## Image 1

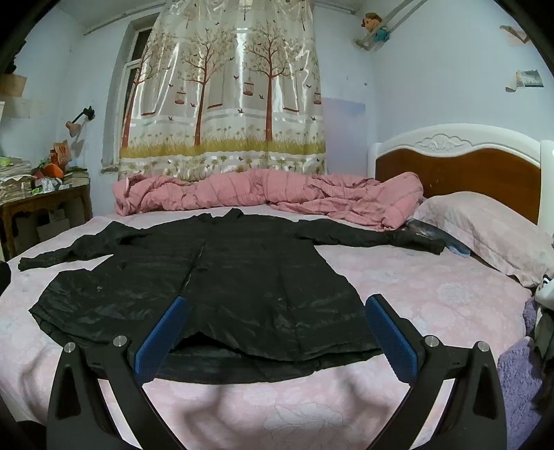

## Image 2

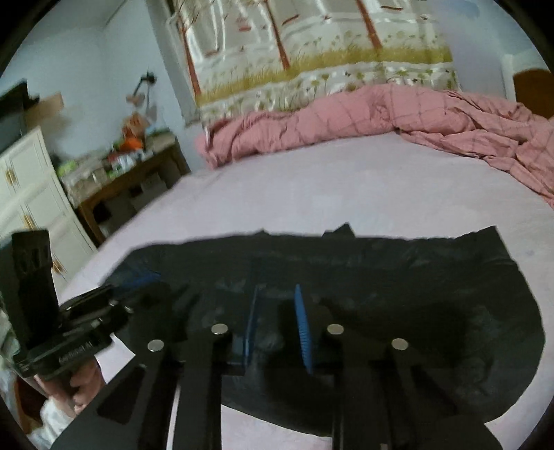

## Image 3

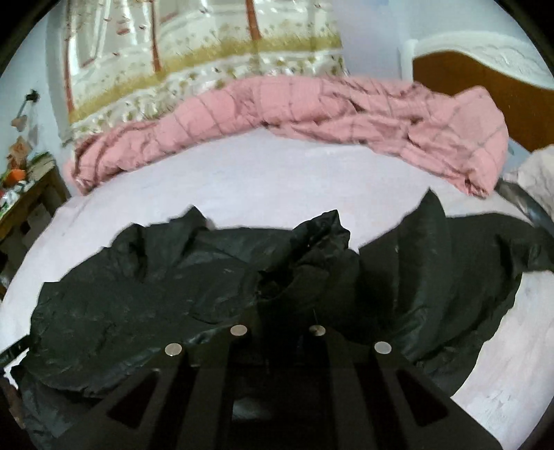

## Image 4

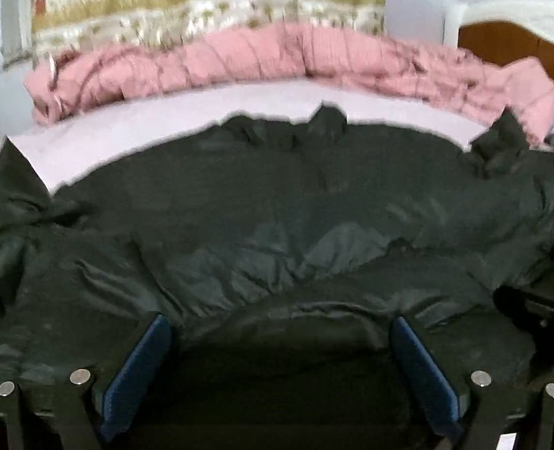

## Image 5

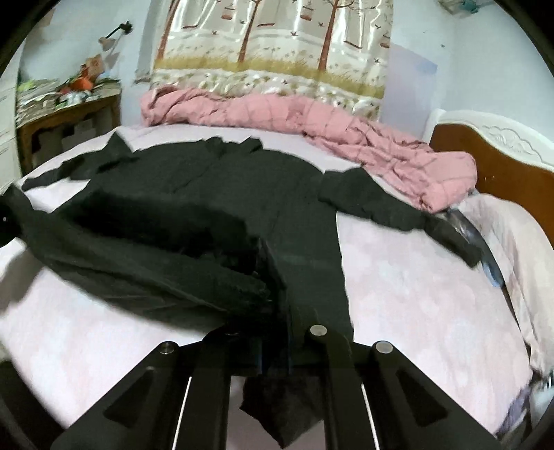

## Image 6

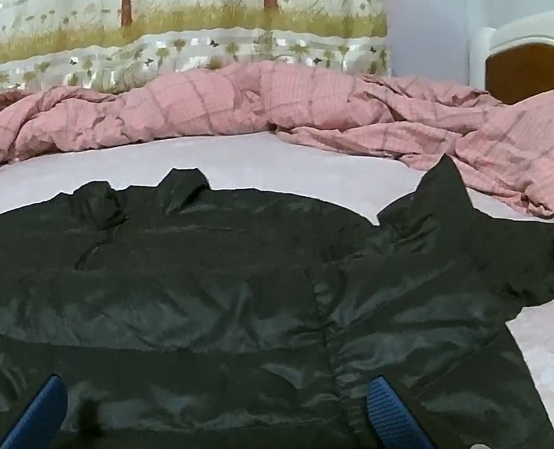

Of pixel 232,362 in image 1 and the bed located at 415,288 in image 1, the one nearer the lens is pixel 232,362 in image 1.
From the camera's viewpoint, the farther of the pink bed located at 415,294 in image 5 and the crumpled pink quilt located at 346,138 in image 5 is the crumpled pink quilt.
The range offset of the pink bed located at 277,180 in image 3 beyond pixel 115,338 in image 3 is 232 millimeters.
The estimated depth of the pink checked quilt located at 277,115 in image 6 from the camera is 914 millimeters.
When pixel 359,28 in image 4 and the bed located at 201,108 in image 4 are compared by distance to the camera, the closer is the bed located at 201,108 in image 4.
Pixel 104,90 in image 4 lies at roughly 724 millimeters from the camera.
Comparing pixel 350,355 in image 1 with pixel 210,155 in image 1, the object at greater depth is pixel 210,155 in image 1.
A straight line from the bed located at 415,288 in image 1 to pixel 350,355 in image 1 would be 221 millimeters long.
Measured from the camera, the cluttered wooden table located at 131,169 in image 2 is 1169 millimeters away.
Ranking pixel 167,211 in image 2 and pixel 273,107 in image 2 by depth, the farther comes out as pixel 273,107 in image 2.
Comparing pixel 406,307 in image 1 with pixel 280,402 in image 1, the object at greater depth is pixel 406,307 in image 1.
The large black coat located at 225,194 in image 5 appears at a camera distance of 368 millimeters.
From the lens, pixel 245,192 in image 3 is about 385 millimeters away.
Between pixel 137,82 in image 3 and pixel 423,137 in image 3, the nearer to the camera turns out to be pixel 423,137 in image 3.
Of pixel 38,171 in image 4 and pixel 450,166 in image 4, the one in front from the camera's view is pixel 450,166 in image 4.
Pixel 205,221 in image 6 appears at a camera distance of 364 millimeters.
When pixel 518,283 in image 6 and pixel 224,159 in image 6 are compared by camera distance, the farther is pixel 224,159 in image 6.
